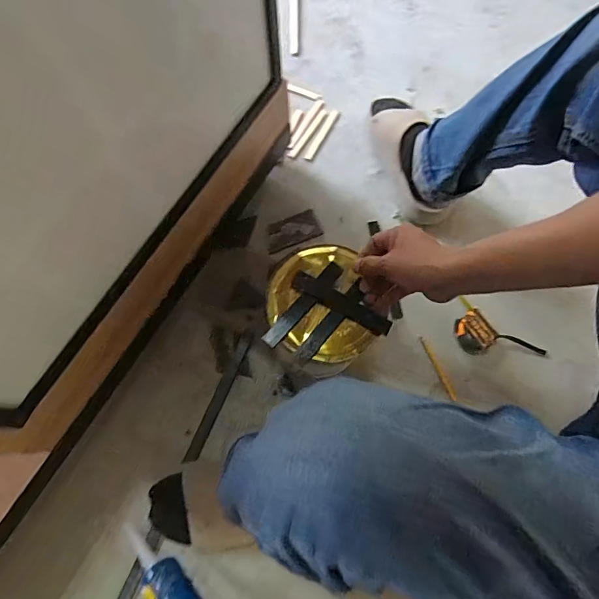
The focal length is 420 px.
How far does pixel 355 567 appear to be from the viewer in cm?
22.0

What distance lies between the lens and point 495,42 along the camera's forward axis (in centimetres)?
94.8

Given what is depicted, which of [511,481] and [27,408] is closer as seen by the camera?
[511,481]

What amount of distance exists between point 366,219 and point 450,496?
0.656m

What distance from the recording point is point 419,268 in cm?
44.4

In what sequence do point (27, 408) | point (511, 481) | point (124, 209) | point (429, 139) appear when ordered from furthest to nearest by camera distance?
point (124, 209) → point (429, 139) → point (27, 408) → point (511, 481)

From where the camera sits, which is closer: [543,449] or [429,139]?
[543,449]

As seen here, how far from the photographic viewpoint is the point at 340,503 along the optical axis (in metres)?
0.209

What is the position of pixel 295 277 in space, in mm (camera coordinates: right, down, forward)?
(-5, -29, 554)

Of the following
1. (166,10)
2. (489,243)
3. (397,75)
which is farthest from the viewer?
(397,75)

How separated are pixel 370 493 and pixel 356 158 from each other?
2.467 feet

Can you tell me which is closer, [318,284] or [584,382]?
[318,284]

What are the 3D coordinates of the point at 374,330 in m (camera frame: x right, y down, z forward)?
(0.100, 0.041, 0.549)

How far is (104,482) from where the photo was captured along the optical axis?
0.687 meters

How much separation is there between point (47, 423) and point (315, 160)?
2.166 ft

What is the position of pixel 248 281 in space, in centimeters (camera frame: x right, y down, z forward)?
(-9.5, -3.4, 77.7)

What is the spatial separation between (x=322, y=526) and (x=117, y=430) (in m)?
0.594

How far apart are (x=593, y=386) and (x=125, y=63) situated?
950 millimetres

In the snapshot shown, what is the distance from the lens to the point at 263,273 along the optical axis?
0.778 meters

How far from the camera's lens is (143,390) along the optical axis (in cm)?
72.5

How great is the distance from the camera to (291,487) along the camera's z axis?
22.0 cm

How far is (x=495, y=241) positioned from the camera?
403 mm

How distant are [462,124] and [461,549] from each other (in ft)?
1.895
